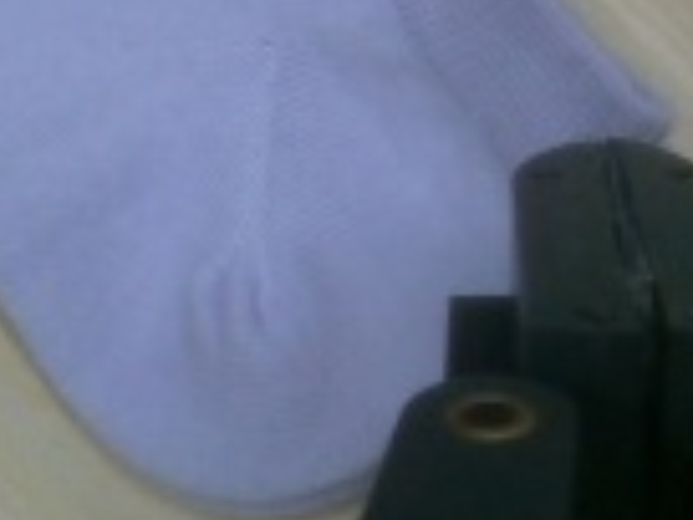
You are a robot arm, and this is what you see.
Tell me how far into the scene the point at (129, 140) sits, measured from the camera.
Around 14.3 centimetres
Identify whichever of the point at (634, 155) and the point at (231, 471) lies farther from the camera.
The point at (231, 471)
Which of these is closer to the viewer: the point at (675, 481) or the point at (303, 58)?
The point at (675, 481)
